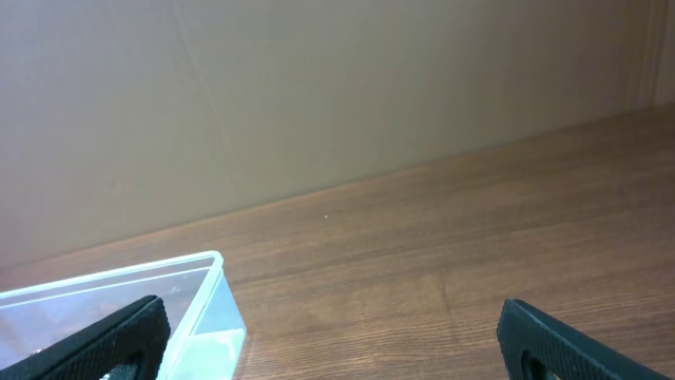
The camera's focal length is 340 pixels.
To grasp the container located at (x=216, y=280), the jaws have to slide left.
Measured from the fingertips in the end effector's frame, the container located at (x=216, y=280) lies 3.3 inches to the left, 3.4 inches down and 4.7 inches forward.
